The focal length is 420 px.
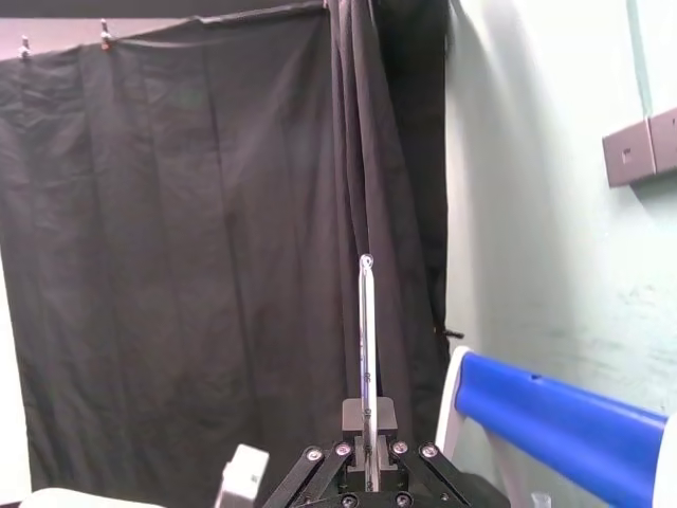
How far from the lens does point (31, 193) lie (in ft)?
4.049

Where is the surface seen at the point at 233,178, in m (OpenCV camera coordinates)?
(-0.318, -0.240, 1.210)

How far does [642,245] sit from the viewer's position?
68.2 centimetres

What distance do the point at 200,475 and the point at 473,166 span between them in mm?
1176

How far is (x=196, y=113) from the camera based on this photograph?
1230mm

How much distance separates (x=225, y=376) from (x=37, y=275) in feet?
2.092

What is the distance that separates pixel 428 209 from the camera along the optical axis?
117.8 cm

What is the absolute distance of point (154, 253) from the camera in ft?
3.973

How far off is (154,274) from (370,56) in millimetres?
837

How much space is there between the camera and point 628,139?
64.6cm

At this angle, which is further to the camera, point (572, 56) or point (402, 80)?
point (402, 80)

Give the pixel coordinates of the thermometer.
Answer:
(366, 328)

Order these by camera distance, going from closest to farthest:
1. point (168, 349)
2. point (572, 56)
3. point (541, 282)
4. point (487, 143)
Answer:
point (572, 56), point (541, 282), point (487, 143), point (168, 349)

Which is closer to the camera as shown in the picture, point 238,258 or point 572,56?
point 572,56

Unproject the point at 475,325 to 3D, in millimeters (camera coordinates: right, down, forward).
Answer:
(405, 197, 1267)

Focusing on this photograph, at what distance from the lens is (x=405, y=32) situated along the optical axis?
47.33 inches

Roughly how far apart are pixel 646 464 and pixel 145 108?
137.8 cm

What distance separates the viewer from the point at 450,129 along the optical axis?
128.7 cm
